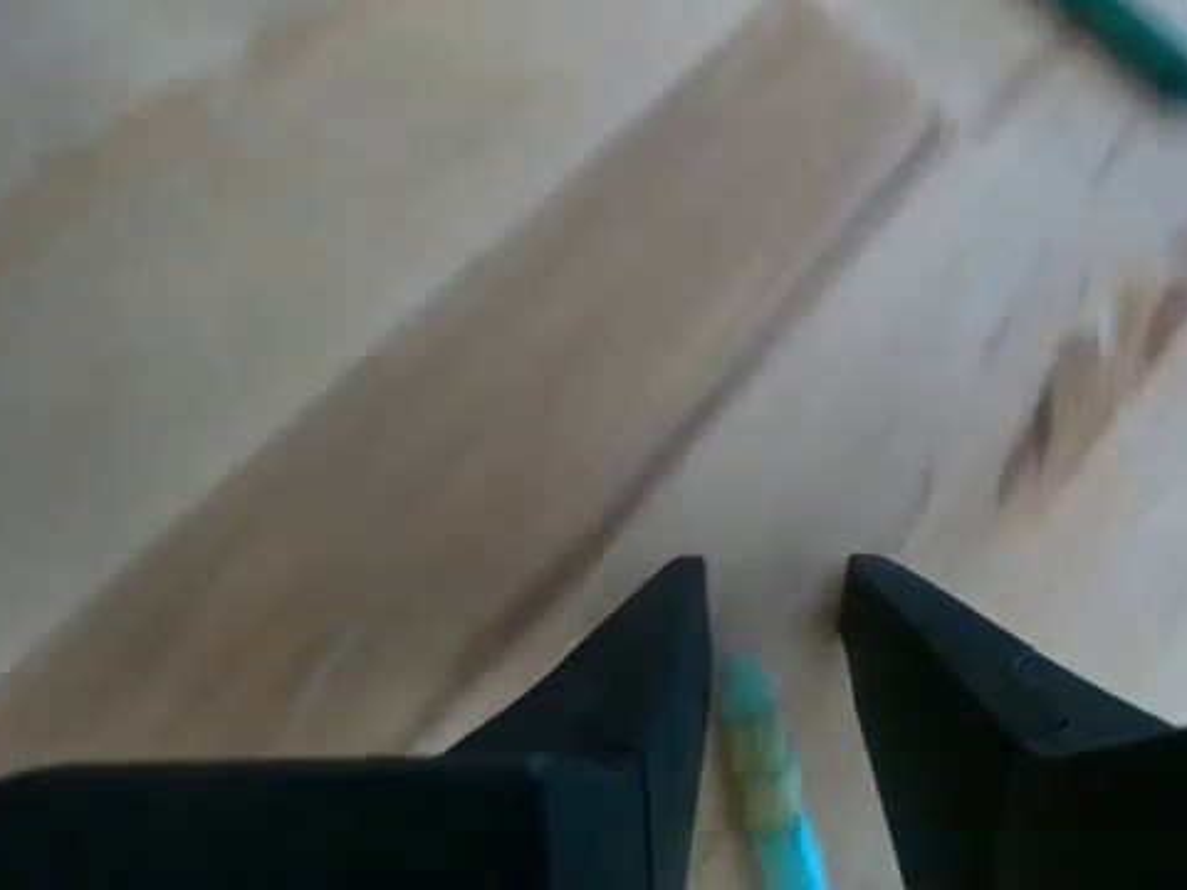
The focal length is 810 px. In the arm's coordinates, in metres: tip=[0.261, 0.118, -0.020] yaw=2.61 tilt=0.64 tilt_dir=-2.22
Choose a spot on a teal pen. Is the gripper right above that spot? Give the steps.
Teal pen: pixel (757, 767)
Where the gripper would land: (777, 585)
Gap right in the image ≈ -0.003 m
Gap up in the image ≈ -0.023 m
Image right, in the arm's axes = (cos(yaw), sin(yaw)) = (cos(2.61), sin(2.61)) = (-0.862, 0.507)
Image up, in the arm's axes = (-sin(yaw), cos(yaw)) = (-0.507, -0.862)
Move = gap right × image right + gap up × image up = -0.003 × (-0.862, 0.507) + (-0.023) × (-0.507, -0.862) = (0.014, 0.018) m
Target = tip + move = (0.261, 0.118) + (0.014, 0.018) = (0.275, 0.136) m
Distance to move = √(0.014² + 0.018²) = 0.023 m
Lined up (within 0.02 m)? 0.023 ≥ 0.02, so no
